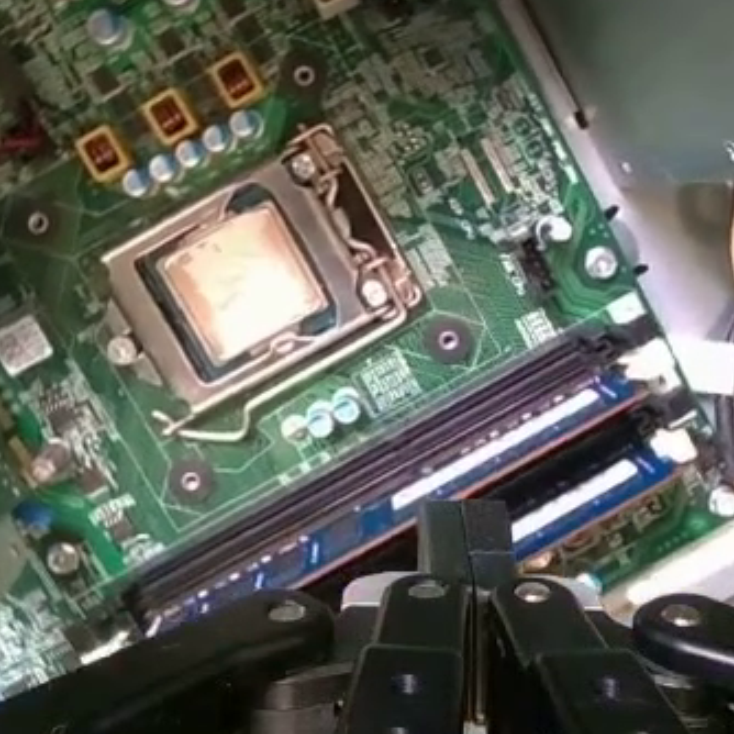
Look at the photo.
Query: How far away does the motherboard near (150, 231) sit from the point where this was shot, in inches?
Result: around 8 in
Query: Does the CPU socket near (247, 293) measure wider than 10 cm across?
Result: no
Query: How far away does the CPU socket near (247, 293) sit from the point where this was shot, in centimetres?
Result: around 21 cm
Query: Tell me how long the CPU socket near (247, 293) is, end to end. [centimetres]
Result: around 7 cm
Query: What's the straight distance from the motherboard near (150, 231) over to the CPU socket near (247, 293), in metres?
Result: around 0.03 m
